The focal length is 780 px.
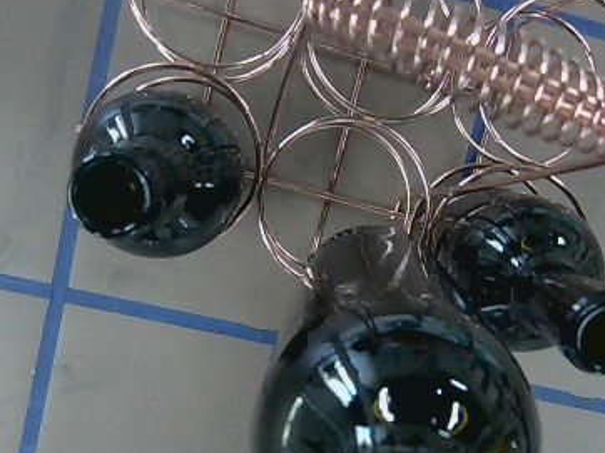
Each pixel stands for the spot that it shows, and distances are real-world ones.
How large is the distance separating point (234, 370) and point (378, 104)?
194mm

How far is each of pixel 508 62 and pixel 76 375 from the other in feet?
1.323

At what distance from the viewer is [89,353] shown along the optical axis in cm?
50.1

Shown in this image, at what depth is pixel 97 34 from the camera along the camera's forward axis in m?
0.485

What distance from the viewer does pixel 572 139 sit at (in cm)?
17.9

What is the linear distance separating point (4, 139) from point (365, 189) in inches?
8.75

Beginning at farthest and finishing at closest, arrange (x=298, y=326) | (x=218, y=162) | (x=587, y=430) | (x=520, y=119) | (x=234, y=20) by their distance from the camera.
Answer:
(x=587, y=430)
(x=234, y=20)
(x=218, y=162)
(x=298, y=326)
(x=520, y=119)

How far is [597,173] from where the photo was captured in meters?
0.505

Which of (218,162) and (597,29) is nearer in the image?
(218,162)

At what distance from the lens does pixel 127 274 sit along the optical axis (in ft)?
1.635

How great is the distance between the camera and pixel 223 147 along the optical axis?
0.336 meters

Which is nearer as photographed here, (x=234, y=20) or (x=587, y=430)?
(x=234, y=20)

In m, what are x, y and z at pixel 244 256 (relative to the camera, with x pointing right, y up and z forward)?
(-0.037, -0.019, 0.500)

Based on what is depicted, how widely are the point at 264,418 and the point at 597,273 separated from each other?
0.208 metres

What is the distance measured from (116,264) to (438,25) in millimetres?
364

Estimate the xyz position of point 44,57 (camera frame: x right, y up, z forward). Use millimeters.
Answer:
(-154, 100, 485)

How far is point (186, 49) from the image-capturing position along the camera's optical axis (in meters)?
0.489

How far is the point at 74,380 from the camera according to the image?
0.502 m

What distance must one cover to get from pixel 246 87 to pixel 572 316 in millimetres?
288

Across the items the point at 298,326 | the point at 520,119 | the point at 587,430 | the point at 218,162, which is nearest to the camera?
the point at 520,119

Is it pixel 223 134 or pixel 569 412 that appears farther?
pixel 569 412

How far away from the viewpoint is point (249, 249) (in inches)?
19.69

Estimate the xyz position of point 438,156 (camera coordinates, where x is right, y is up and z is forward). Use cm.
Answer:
(8.8, 4.5, 50.0)
